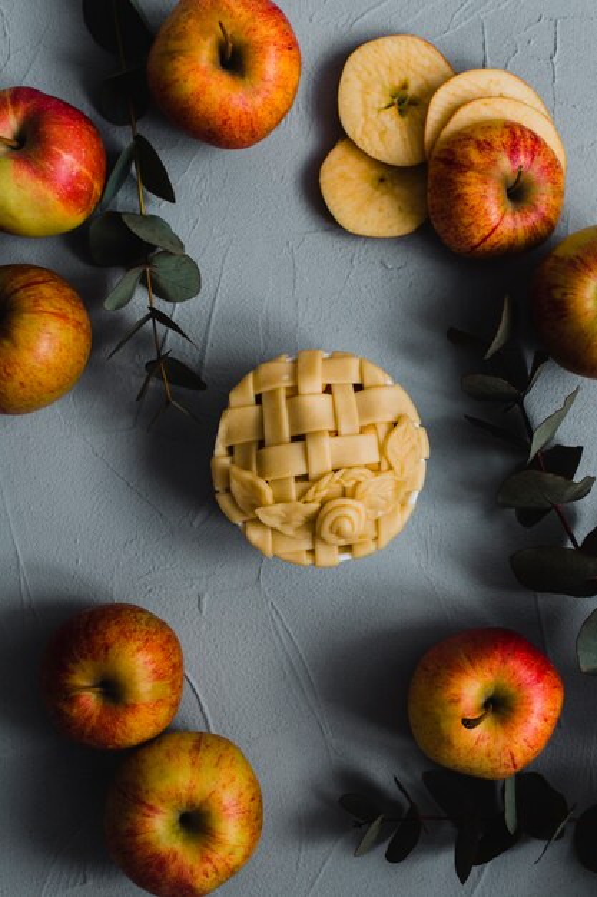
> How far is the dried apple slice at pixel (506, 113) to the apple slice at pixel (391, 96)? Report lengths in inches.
About 2.2 in.
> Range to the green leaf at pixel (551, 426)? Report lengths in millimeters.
Close to 790 mm.
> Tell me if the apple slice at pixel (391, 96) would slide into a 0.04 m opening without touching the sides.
No
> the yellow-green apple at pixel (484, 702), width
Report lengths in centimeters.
The yellow-green apple at pixel (484, 702): about 7.3 cm.
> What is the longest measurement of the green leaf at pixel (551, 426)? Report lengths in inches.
Maybe 1.7 in.
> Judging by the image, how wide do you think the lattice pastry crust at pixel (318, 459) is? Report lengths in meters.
It's about 0.103 m across.
